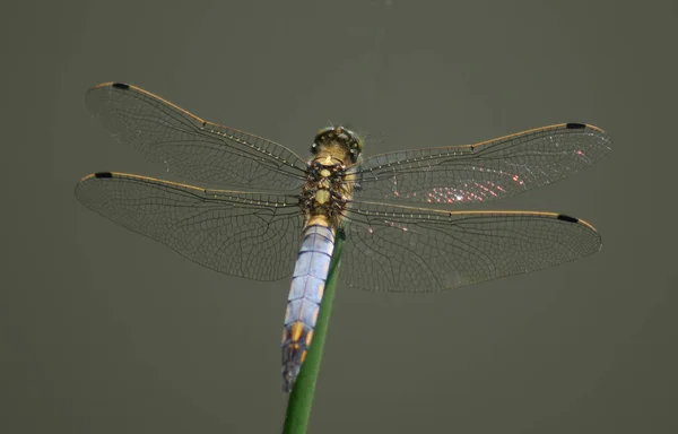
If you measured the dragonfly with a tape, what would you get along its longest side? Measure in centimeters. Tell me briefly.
It's about 7.5 centimetres long.
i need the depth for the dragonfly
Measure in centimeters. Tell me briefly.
Maybe 13.2 centimetres.
